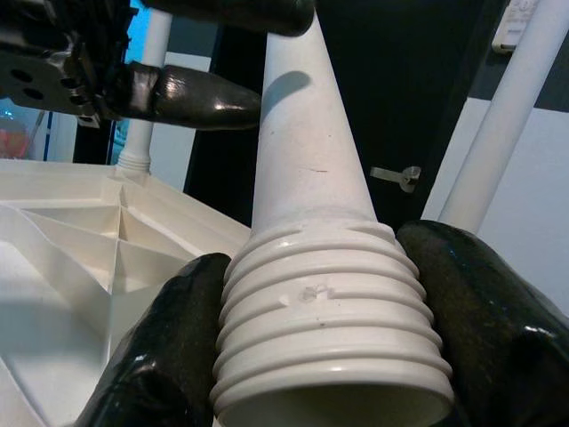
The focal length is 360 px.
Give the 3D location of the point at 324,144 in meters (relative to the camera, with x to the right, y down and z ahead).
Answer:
(0.011, -0.018, 0.104)

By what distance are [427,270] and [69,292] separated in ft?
0.894

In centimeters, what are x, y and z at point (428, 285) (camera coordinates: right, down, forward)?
(3.0, 1.6, 7.3)

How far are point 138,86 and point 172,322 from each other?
0.105m

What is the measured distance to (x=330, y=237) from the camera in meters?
0.068

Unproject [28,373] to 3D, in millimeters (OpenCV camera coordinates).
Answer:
(-133, 85, 186)

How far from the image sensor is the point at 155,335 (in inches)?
2.42

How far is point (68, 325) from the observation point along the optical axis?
23.8 cm

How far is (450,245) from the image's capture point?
0.072 metres

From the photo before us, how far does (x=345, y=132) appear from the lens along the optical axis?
4.50 inches

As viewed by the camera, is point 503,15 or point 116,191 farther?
point 503,15

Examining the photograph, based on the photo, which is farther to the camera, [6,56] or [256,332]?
[6,56]

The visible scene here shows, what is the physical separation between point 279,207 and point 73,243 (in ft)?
0.942

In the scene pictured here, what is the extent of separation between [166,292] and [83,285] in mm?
234

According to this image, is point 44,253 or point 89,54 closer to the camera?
point 89,54

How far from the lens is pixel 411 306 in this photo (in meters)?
0.064

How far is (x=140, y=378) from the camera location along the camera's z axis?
0.056 meters

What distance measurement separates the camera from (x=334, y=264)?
0.210 ft

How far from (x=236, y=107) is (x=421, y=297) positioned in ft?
0.341

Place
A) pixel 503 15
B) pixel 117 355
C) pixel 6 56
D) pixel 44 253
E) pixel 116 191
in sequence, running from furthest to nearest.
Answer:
1. pixel 503 15
2. pixel 116 191
3. pixel 44 253
4. pixel 6 56
5. pixel 117 355

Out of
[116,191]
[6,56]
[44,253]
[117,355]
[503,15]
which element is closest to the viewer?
[117,355]

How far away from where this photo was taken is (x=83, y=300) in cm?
26.0

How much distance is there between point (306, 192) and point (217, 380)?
4.5cm
